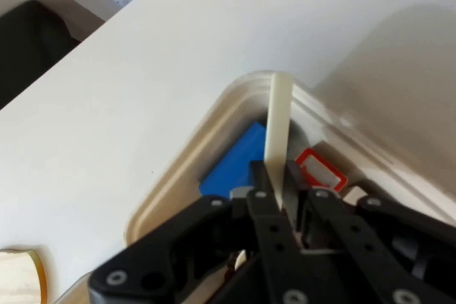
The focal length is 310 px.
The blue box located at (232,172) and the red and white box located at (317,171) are 2.0 inches apart.
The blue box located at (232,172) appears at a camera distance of 7.7 inches.
